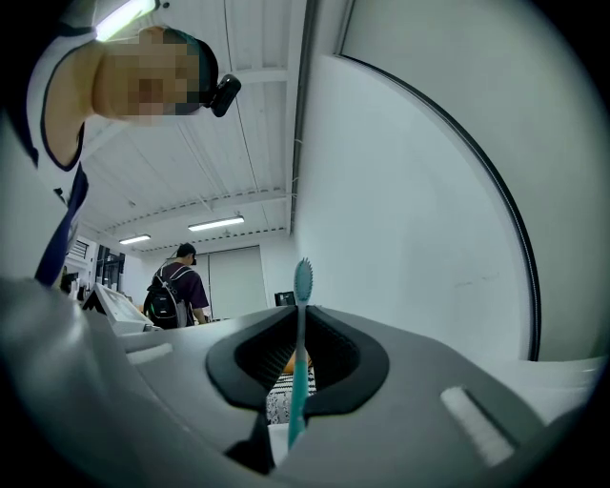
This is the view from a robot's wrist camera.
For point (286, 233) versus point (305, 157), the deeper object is point (286, 233).
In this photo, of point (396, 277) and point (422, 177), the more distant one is point (396, 277).
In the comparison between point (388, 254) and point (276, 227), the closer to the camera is point (388, 254).
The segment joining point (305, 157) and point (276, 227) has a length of 300 centimetres.
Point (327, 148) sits 94 centimetres from the camera.
